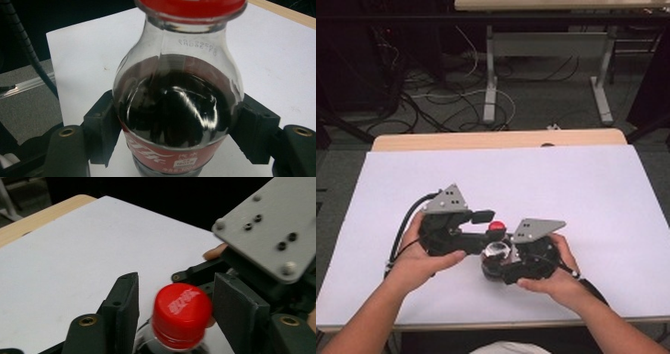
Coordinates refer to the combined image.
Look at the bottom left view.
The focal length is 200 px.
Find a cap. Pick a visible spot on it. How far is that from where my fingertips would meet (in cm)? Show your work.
Where the fingertips would meet: pixel (180, 290), depth ≈ 11.2 cm
Cap: pixel (181, 315), depth ≈ 8.9 cm
Forward = object depth - fingertip depth = 8.9 - 11.2 = -2.3 cm
Right of the fingertips ≈ -0.2 cm
Down from the fingertips ≈ 1.0 cm
Straight-line distance = √(forward² + right² + down²) = √((-2.3)² + (-0.2)² + 1.0²) = 2.5 cm
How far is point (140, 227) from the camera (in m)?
0.486
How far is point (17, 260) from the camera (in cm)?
36.2
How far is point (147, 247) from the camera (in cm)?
43.8
